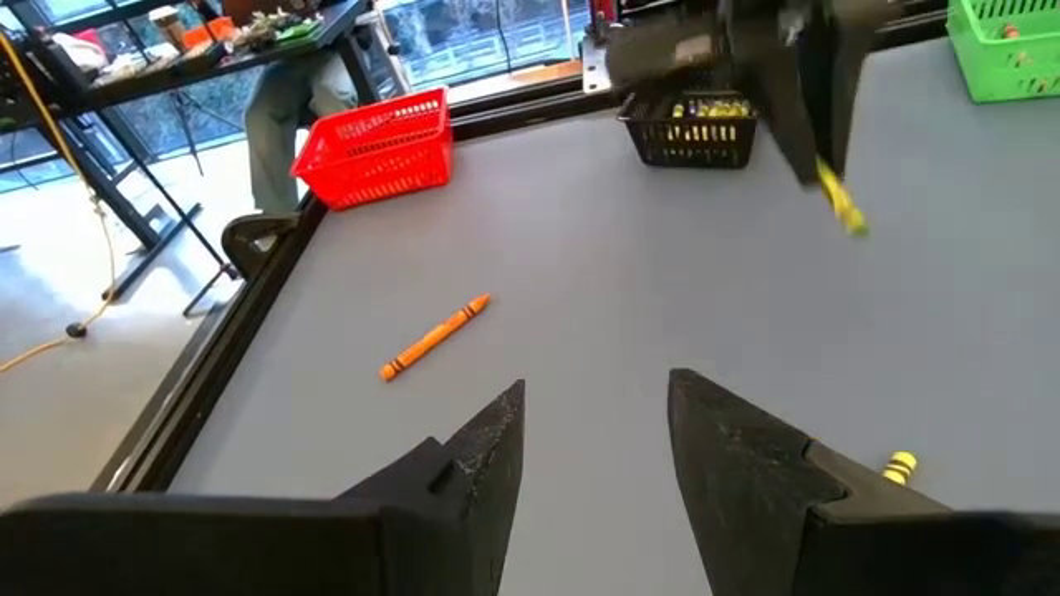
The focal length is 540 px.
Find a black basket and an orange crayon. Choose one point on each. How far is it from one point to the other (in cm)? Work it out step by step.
Black basket: at (689, 141), depth ≈ 42.6 cm
Orange crayon: at (391, 370), depth ≈ 34.5 cm
Offset in the image plane ≈ 27.6 cm
Depth offset = 42.6 − 34.5 = 8.1 cm
Total distance = √(offset in the image plane² + depth offset²) = √(27.6² + 8.1²) = 28.8 cm
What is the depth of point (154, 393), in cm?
176.4
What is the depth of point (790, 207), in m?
0.379
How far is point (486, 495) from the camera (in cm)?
7.1
